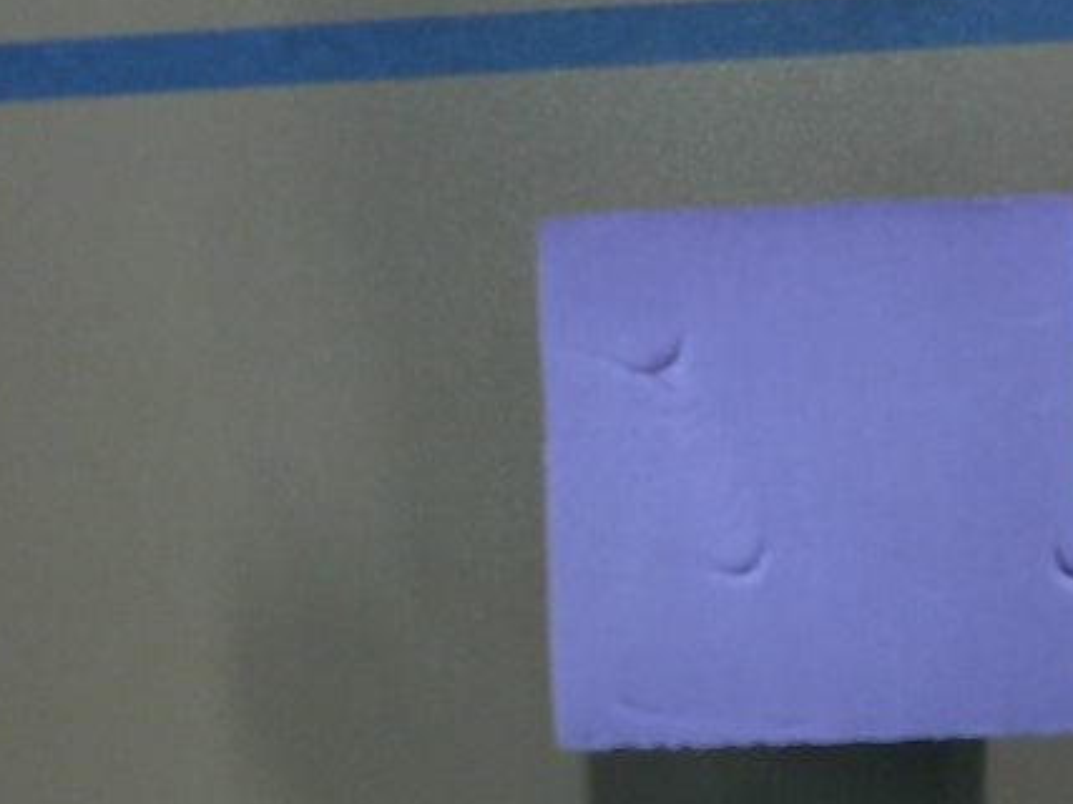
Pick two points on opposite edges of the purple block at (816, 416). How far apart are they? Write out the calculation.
Physical size ≈ 5.9 cm
Opposite edges: (807, 208), (832, 742)
Size in the image = sqrt((832 - 807)^2 + (742 - 208)^2) = 535 px
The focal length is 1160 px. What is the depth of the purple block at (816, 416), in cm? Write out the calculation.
Distance from the camera = focal length * physical size / size in the image = 1160 * 5.9 / 535 = 12.8 cm
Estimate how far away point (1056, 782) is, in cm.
18.8
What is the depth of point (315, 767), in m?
0.19
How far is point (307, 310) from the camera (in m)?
0.19
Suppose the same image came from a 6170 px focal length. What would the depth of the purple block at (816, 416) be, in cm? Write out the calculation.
Distance from the camera = focal length * physical size / size in the image = 6170 * 5.9 / 535 = 68.0 cm
